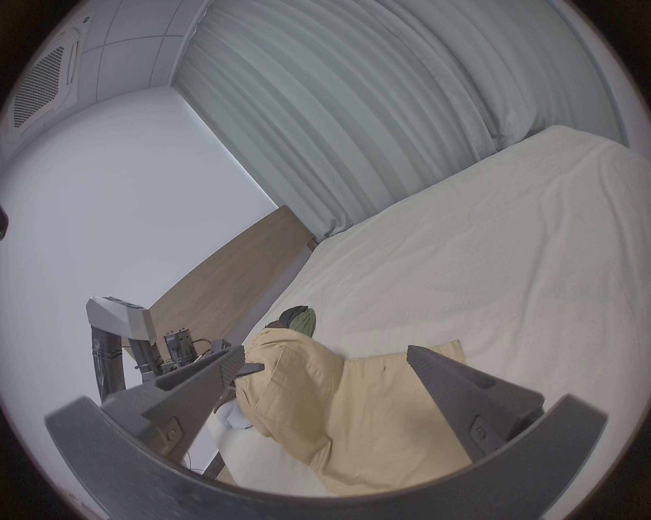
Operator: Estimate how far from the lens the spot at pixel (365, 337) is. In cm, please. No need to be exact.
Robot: Maybe 40 centimetres.
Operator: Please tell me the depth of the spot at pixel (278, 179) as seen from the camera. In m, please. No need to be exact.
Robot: About 1.34 metres.
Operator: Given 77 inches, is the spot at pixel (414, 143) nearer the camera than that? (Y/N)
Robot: Y.
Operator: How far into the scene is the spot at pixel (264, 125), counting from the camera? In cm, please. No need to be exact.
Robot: It's 111 centimetres away.
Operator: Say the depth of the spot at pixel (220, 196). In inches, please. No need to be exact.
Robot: 47 inches from the camera.
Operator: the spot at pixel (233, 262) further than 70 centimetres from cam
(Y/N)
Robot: Y.
